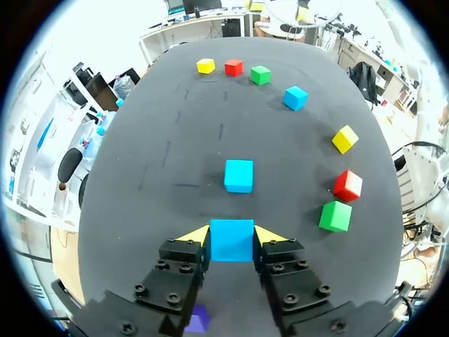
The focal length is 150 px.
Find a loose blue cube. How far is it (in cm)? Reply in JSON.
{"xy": [238, 176], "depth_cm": 15.9}
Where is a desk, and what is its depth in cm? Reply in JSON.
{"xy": [162, 147], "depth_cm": 22.0}
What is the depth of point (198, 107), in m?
0.249
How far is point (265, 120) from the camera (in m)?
0.225
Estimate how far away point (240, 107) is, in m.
0.241
